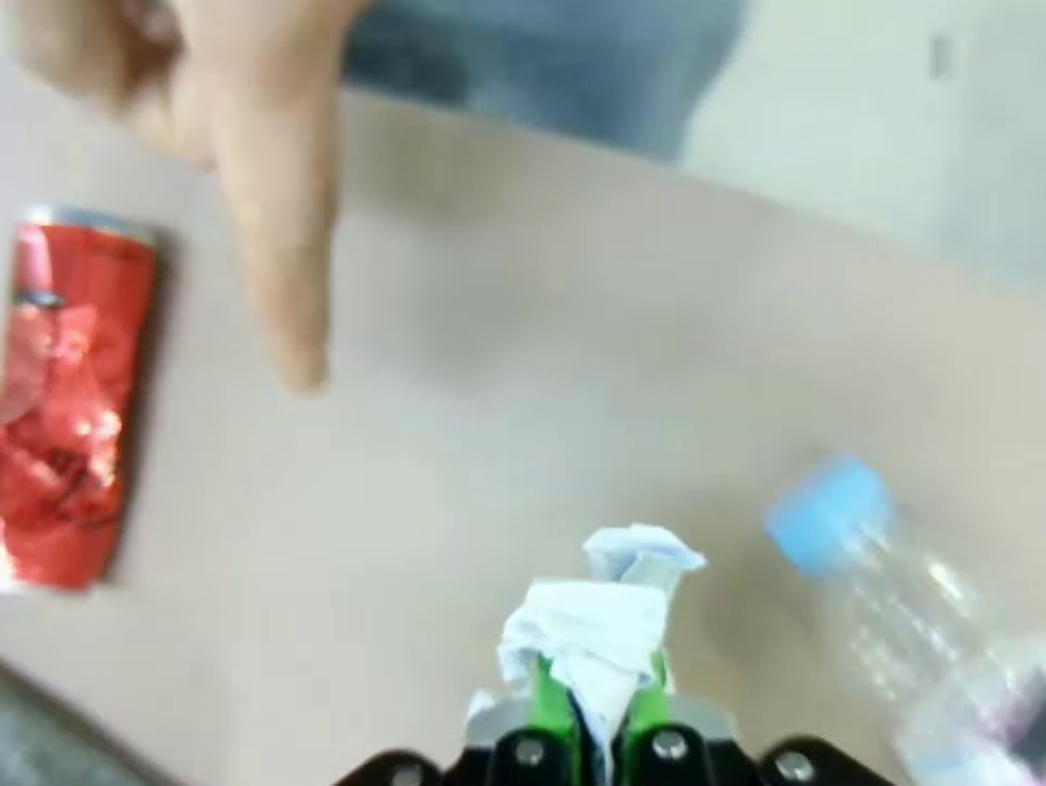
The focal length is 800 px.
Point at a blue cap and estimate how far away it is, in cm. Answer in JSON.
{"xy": [814, 522], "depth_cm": 19.1}
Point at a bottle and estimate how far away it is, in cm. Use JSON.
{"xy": [979, 700], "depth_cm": 17.3}
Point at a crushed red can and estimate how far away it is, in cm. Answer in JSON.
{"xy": [44, 478], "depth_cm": 22.5}
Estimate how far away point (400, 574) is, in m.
0.244
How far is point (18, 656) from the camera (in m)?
0.268
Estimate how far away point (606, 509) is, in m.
0.234
